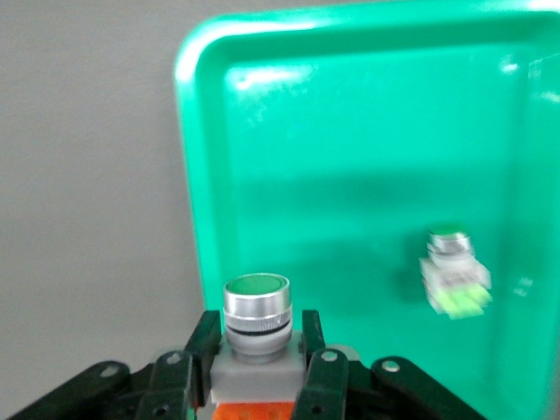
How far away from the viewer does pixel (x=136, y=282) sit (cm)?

Roughly 28.9 cm from the viewpoint.

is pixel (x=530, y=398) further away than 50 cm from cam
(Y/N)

N

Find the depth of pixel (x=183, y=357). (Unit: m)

I'd estimate 0.118 m.

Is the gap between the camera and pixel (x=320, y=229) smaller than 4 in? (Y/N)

N

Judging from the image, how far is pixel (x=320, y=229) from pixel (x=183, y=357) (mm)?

It's about 166 mm.

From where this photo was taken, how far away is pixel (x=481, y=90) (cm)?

It's 23.6 cm away.

